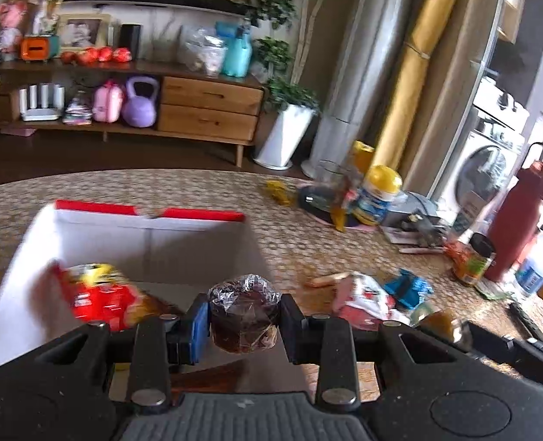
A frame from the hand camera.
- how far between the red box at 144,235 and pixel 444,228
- ~24.6 inches
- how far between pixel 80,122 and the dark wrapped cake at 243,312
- ~66.7 inches
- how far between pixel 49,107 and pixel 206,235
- ~68.0 inches
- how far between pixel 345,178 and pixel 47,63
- ~64.2 inches
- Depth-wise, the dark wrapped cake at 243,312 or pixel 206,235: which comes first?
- the dark wrapped cake at 243,312
